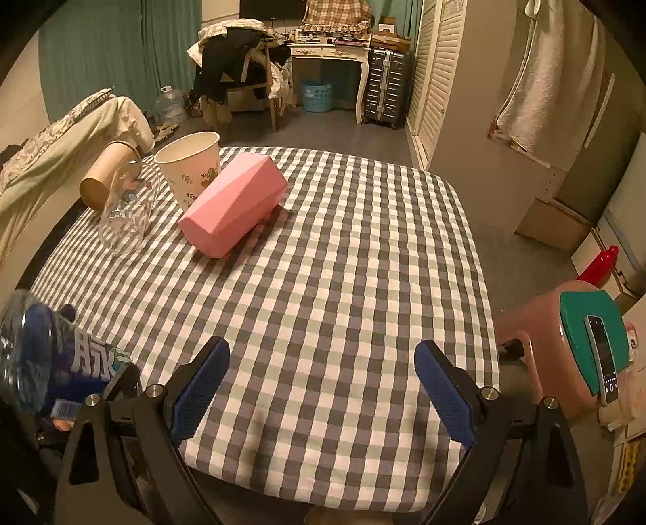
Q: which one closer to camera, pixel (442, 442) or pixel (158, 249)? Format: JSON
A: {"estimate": "pixel (442, 442)"}
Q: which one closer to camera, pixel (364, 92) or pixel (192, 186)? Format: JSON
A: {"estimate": "pixel (192, 186)"}
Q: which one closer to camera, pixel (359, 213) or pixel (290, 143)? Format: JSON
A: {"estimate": "pixel (359, 213)"}
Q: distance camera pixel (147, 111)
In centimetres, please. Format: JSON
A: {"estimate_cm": 219.8}
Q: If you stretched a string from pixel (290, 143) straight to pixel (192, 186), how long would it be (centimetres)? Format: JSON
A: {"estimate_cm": 151.7}
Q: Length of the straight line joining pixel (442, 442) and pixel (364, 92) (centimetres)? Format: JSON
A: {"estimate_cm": 220.7}
